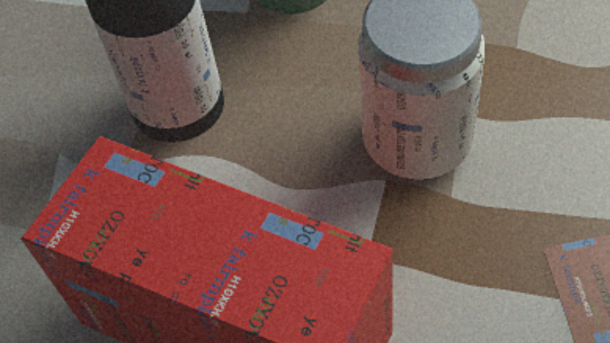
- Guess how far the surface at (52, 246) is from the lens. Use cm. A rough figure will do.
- approximately 42 centimeters
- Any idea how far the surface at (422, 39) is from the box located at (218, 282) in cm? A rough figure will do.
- approximately 16 centimeters
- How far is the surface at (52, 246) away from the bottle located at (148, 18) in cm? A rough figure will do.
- approximately 12 centimeters
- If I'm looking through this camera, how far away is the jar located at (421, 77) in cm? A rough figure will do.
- approximately 45 centimeters
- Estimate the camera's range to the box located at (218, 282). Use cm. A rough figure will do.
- approximately 40 centimeters
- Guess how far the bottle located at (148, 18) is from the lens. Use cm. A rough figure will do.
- approximately 47 centimeters
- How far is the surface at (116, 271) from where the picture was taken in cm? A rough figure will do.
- approximately 41 centimeters
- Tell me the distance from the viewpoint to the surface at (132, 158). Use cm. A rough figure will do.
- approximately 44 centimeters
